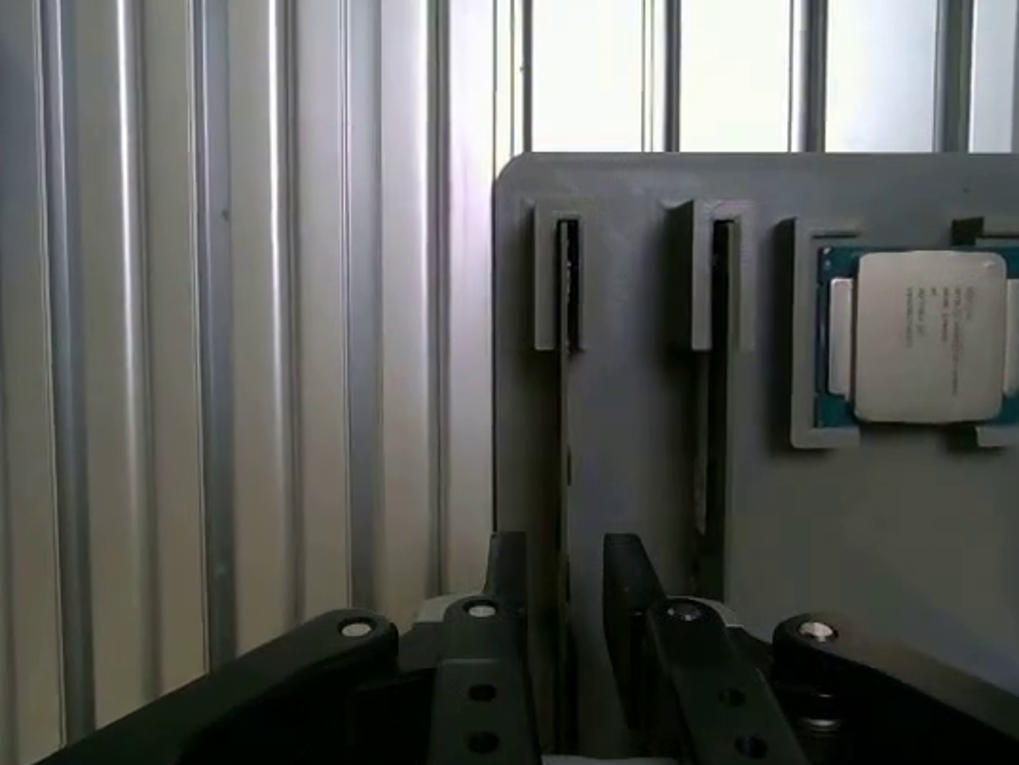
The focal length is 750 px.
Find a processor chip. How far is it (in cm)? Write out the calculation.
Pixel: (930, 338)
Opposite edges: (929, 251), (929, 422)
Span in the image = 422 - 251 = 171 px
Physical span ≈ 4.2 cm
Depth = focal length × physical span / span in the image = 750 × 4.2 / 171 = 18.4 cm
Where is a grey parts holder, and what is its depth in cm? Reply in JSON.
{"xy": [668, 429], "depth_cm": 19.6}
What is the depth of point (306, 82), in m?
0.20
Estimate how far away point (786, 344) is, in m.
0.19
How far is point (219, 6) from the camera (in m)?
0.20
